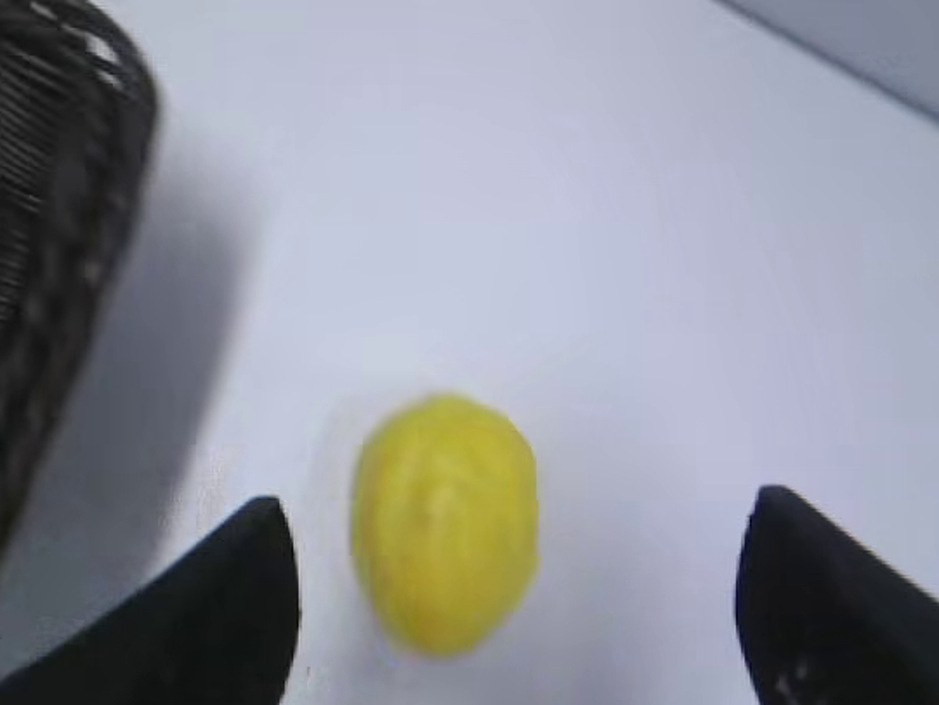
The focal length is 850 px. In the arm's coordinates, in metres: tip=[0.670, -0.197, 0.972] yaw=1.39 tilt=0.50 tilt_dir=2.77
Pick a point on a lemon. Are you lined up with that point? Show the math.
Lemon: at (445, 518)
Going straight down, the gripper lands at: (471, 502)
Gap right in the image ≈ -0.008 m
Gap up in the image ≈ -0.003 m
Image right, in the arm's axes = (cos(yaw), sin(yaw)) = (cos(1.39), sin(1.39)) = (0.180, 0.984)
Image up, in the arm's axes = (-sin(yaw), cos(yaw)) = (-0.984, 0.180)
Move = gap right * image right + gap up * image up = -0.008 * (0.180, 0.984) + (-0.003) * (-0.984, 0.180) = (0.002, -0.008) m
New position = tip + move = (0.670, -0.197) + (0.002, -0.008) = (0.672, -0.205) m
Length of the move = sqrt(0.002^2 + (-0.008)^2) = 0.008 m
Lined up (within 0.02 m)? 0.008 < 0.02, so yes
